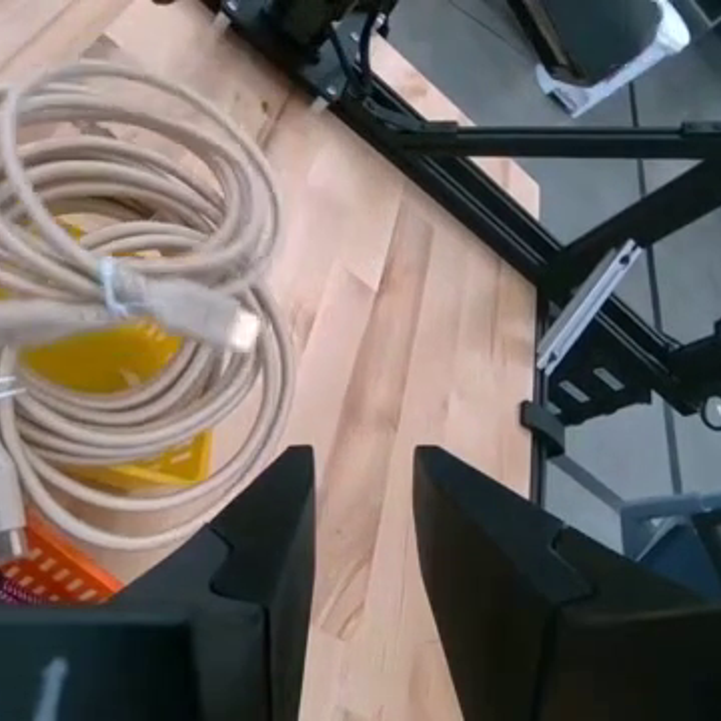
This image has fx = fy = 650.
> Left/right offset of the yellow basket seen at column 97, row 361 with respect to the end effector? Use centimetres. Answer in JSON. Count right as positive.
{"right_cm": -12.7}
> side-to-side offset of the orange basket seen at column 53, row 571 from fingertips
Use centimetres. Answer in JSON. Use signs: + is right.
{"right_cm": -11.4}
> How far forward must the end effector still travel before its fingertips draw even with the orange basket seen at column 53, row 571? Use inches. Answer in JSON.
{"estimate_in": 4.7}
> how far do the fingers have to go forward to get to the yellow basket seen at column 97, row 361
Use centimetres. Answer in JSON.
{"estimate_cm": 23.7}
